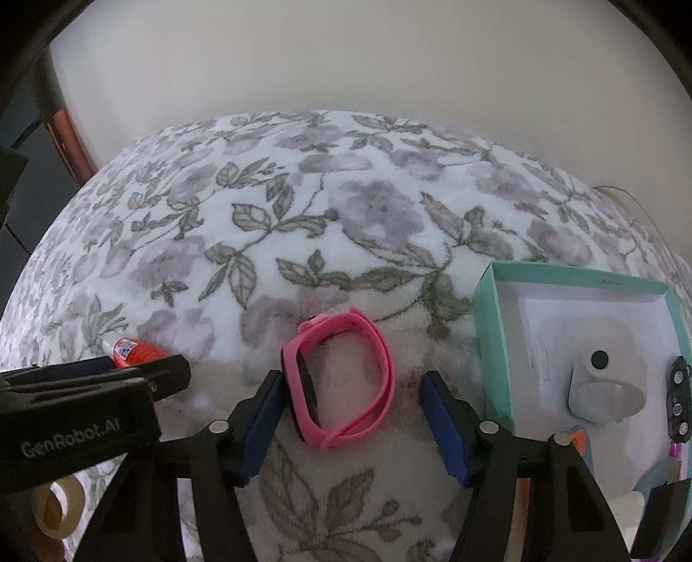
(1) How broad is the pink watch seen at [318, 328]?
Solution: 4.4 centimeters
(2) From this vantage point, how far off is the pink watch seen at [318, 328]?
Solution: 12.4 centimeters
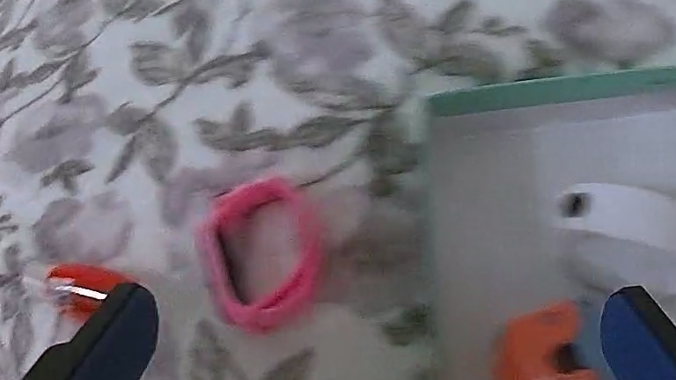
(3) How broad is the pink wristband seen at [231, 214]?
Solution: 4.9 centimeters
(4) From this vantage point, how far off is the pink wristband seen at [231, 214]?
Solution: 22.6 centimeters
